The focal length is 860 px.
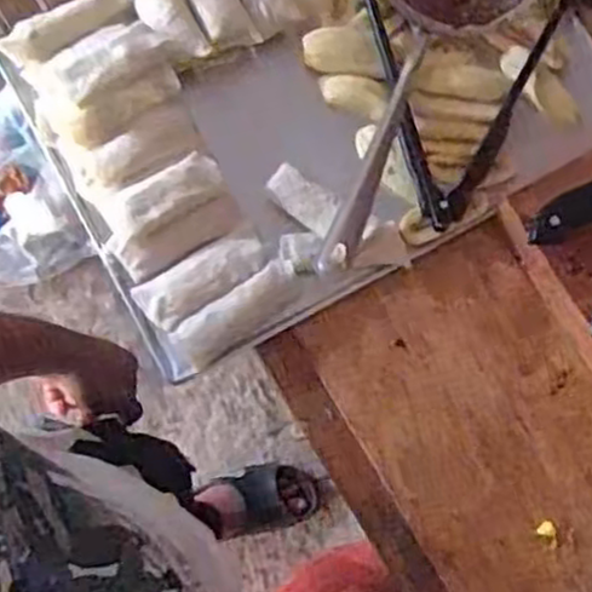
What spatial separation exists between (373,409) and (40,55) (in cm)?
40.2

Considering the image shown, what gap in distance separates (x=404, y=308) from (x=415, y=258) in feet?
0.136

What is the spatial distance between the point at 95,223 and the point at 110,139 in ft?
0.222

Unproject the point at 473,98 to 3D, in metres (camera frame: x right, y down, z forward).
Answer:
(0.149, -0.165, 0.712)

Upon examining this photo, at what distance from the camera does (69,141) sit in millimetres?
714

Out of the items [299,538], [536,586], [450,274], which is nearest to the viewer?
[536,586]

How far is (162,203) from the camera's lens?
2.235 feet

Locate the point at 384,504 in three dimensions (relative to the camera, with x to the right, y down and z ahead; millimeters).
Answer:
(67, 157, 648)

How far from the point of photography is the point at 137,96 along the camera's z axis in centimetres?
70.6

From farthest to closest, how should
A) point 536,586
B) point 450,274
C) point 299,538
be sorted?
1. point 299,538
2. point 450,274
3. point 536,586

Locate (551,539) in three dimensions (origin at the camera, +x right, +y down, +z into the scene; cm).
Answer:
(19.1, 18.2, 63.1)

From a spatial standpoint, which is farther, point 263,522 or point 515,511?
point 263,522

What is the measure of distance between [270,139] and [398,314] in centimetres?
18.0

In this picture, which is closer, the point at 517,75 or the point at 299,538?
the point at 517,75

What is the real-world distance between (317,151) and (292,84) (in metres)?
0.066

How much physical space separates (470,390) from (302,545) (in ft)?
3.291

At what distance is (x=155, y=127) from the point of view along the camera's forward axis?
0.711m

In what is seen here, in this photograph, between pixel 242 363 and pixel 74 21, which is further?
pixel 242 363

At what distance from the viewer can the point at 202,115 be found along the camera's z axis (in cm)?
71.2

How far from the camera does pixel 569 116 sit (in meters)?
0.735

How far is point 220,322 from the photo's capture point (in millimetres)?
663

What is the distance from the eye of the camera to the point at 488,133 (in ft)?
2.308

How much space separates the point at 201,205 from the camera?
687mm
